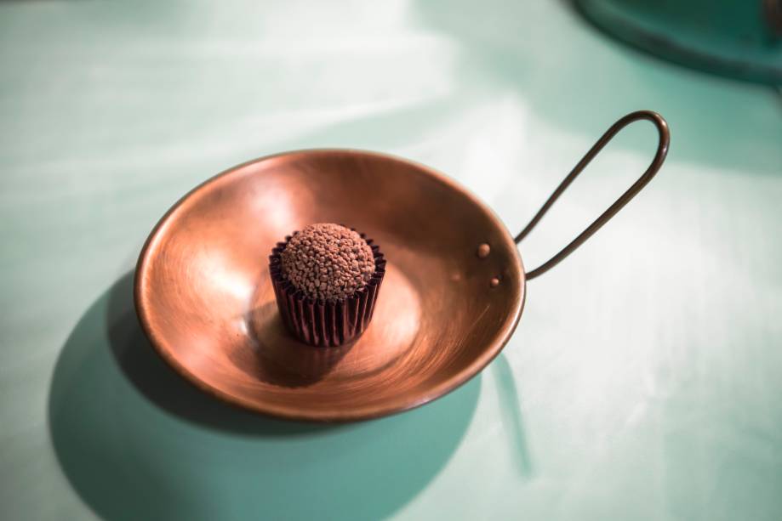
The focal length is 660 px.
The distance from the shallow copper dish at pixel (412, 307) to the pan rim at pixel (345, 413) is 0.068 m.
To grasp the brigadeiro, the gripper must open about 0.032 m.
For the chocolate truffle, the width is 0.027 m.
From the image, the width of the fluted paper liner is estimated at 0.035 m.
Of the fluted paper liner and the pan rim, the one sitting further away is the fluted paper liner.
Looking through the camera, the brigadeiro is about 0.187 m away.
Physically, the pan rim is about 0.098 m in length.
